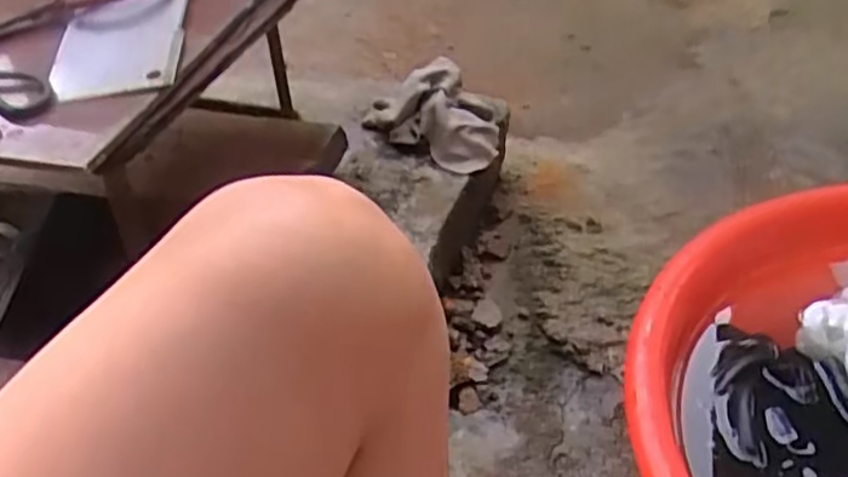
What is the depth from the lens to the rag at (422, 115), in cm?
96.1
